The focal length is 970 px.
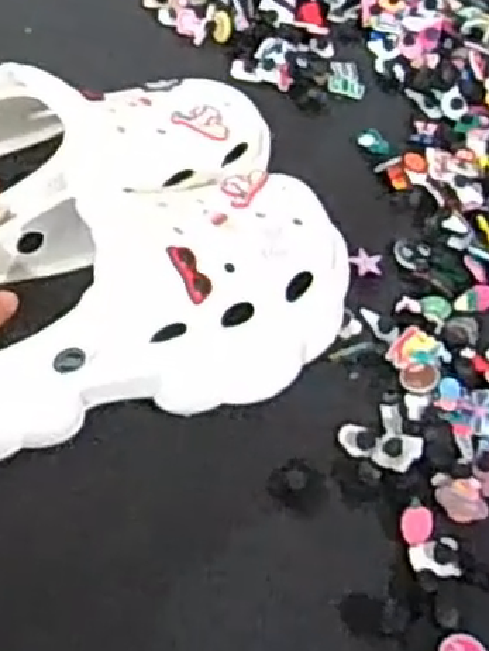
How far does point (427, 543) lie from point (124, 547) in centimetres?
15.3

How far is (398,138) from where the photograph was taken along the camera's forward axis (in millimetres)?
735

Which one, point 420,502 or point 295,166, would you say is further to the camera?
point 295,166

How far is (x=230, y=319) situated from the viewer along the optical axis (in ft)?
1.73

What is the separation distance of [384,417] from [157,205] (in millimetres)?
177

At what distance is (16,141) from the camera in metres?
0.62

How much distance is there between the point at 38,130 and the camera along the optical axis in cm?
61.9

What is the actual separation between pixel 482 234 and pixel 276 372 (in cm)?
20.1

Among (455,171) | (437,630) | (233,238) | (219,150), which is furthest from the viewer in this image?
(455,171)

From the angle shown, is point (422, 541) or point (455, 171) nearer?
point (422, 541)

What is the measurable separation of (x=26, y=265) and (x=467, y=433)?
0.871 ft

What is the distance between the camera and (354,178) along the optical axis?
27.85 inches

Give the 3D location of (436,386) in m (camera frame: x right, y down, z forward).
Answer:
(0.112, 0.035, 0.568)

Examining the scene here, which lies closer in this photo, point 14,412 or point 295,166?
point 14,412

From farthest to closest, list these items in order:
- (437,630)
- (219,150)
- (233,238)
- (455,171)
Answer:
(455,171) > (219,150) > (233,238) > (437,630)

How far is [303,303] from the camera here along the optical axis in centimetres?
54.9

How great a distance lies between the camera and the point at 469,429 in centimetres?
56.5

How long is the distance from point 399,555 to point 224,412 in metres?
0.12

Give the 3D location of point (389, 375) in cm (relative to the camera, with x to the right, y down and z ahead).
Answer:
(8.7, 2.9, 58.2)

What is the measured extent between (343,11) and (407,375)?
1.328ft

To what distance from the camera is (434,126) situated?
0.74 meters

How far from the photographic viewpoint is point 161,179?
23.19 inches

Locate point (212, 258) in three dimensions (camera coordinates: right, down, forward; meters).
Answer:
(-0.017, -0.037, 0.531)
